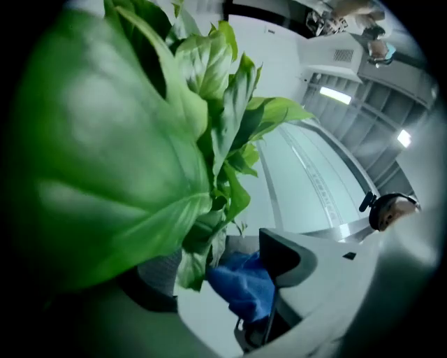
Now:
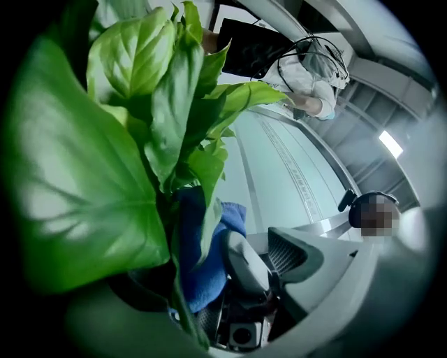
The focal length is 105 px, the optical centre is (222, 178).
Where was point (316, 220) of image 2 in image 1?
[335, 225]
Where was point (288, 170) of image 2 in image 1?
[307, 175]
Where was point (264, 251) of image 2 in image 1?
hidden
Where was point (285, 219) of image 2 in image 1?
[304, 224]
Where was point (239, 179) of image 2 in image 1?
[260, 183]
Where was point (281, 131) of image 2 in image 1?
[299, 136]
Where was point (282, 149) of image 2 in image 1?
[301, 154]
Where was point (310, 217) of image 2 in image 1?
[330, 222]
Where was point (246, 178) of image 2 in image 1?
[267, 182]
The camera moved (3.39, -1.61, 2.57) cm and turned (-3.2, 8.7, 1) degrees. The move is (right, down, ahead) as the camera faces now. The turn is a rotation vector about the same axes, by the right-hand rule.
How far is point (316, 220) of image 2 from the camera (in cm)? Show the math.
In image 1: (335, 225)
Lens distortion: too large to triangulate
Estimated depth ≈ 64.6 cm
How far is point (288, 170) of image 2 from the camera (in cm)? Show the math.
In image 1: (307, 175)
Lens distortion: too large to triangulate
Estimated depth ≈ 91.1 cm
